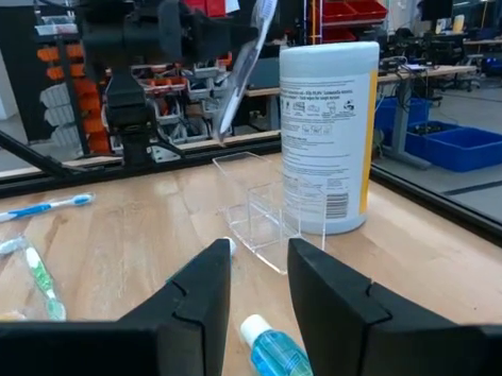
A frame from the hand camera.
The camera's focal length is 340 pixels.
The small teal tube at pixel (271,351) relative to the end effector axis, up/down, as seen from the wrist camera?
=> 5.3 inches down
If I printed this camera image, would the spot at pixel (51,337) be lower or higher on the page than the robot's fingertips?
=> lower
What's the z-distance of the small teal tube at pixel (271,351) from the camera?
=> approximately 9.5 inches
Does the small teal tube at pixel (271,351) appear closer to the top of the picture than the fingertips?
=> no
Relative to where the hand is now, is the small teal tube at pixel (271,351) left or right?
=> right
